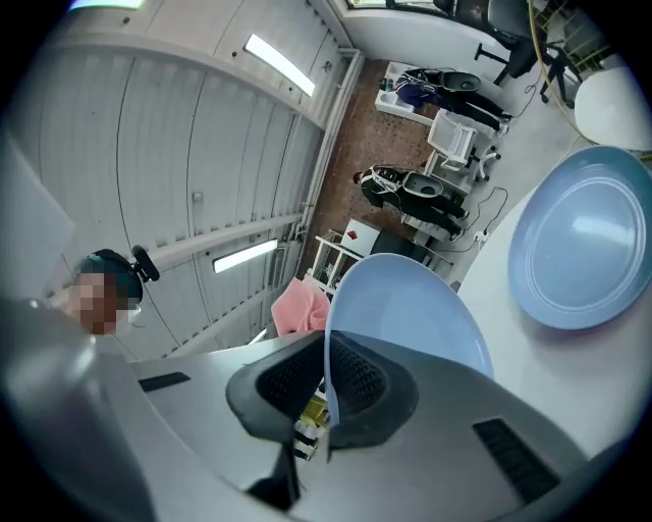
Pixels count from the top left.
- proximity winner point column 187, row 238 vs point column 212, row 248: Point column 187, row 238.
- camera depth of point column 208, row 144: 1.17 m.
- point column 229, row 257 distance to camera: 1.83 m.
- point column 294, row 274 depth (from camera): 4.16 m.
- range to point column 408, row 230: 2.66 m.
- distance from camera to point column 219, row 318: 2.56 m.
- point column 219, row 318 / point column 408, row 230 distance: 4.02 m.
